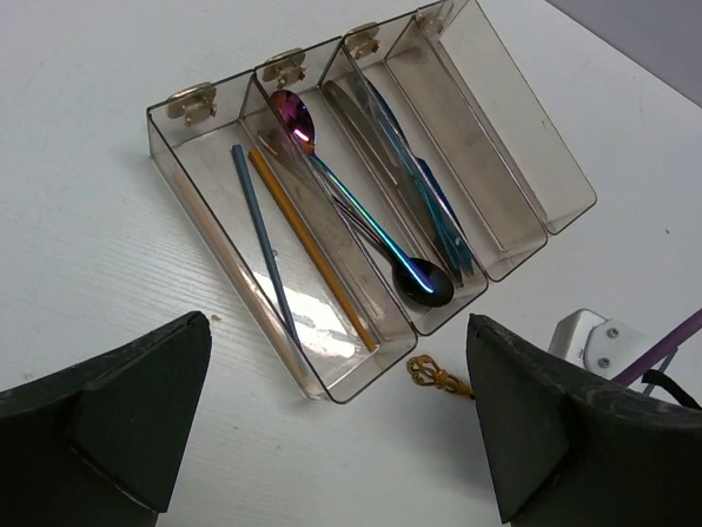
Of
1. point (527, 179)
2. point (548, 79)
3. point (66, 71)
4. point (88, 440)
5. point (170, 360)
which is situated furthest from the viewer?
point (548, 79)

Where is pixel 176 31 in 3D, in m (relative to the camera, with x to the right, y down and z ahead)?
(-0.142, -0.189, 0.377)

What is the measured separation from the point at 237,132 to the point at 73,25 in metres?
0.141

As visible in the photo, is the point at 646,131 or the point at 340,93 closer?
the point at 340,93

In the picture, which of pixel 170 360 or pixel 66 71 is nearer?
pixel 170 360

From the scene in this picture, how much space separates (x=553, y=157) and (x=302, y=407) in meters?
0.326

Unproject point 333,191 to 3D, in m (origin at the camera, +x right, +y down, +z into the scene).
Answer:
(-0.014, -0.061, 0.394)

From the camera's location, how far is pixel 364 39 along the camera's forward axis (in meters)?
0.389

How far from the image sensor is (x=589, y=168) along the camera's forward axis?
524 millimetres

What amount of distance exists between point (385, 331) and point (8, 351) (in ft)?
0.844

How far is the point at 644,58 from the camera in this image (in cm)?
59.6

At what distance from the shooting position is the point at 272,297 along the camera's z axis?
14.01 inches

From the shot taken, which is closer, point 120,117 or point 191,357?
point 191,357

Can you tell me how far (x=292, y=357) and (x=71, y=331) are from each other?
150 mm

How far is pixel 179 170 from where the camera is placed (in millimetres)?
300

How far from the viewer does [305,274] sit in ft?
1.217

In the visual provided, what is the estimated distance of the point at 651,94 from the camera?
60.0cm

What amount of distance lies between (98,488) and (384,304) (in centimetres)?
27.1

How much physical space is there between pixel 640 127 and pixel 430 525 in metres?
0.527

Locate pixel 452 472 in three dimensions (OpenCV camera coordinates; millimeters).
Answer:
(85, 174, 379)

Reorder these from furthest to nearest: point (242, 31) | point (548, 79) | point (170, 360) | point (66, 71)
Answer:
point (548, 79) → point (242, 31) → point (66, 71) → point (170, 360)

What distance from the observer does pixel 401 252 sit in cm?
39.6

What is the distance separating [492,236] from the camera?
0.451 metres
